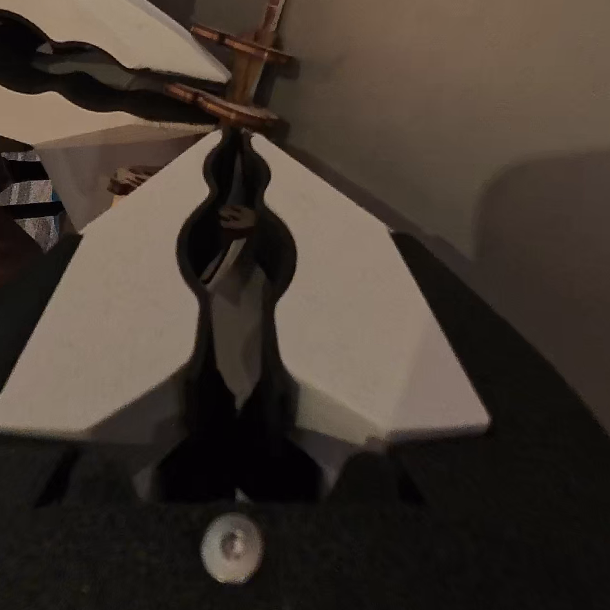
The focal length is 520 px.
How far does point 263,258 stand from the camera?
0.358ft

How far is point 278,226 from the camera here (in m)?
0.098

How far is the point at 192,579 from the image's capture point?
5.3 centimetres

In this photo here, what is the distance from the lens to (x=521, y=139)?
4.24 inches

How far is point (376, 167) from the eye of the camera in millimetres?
134

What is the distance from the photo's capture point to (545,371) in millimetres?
79

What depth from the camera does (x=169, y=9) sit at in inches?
7.17

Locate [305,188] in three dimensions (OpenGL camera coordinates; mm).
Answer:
(0, 25, -106)

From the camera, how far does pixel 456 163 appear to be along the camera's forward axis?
11.9cm

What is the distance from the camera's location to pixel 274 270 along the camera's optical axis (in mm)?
107
